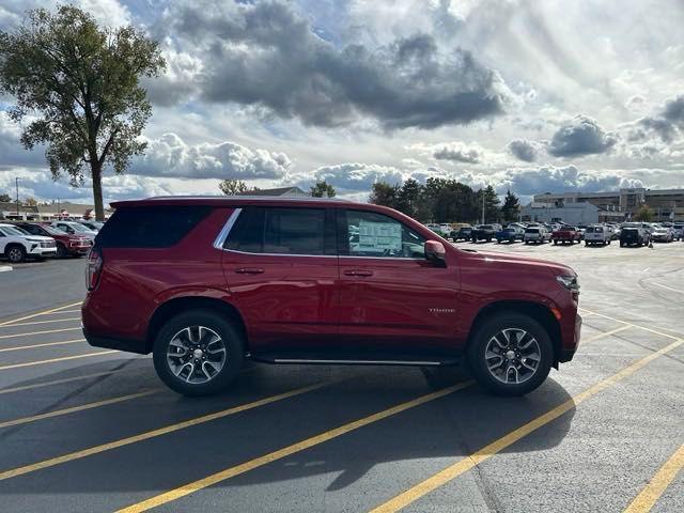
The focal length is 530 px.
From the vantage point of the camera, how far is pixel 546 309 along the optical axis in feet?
17.3

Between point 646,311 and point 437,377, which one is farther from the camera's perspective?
point 646,311

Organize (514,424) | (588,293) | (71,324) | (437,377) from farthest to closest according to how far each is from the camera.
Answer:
(588,293) > (71,324) > (437,377) > (514,424)

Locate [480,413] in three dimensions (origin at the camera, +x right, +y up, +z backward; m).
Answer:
(1.27, -1.44, -4.85)

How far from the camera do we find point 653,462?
12.6 ft

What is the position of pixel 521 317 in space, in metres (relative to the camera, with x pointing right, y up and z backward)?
(1.77, -0.61, -5.22)

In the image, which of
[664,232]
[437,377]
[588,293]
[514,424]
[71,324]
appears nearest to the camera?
[514,424]

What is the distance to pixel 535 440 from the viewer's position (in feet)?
13.8

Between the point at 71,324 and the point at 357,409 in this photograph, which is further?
the point at 71,324

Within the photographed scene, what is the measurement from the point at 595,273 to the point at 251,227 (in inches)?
671

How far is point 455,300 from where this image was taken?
512 cm

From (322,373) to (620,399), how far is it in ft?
10.3

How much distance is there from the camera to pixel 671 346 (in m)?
7.45

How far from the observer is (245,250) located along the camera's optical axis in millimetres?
5203

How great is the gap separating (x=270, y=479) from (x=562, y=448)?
2.25 meters

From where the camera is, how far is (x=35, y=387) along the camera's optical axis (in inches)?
217

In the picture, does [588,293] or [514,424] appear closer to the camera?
[514,424]

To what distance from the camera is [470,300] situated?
5133 millimetres

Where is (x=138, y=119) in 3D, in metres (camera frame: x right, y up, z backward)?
(-13.44, 9.07, -34.78)

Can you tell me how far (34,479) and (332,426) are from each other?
2.21 meters

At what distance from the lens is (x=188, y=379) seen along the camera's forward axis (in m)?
5.20

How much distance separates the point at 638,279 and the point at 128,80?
101 feet

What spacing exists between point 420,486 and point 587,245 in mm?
42119
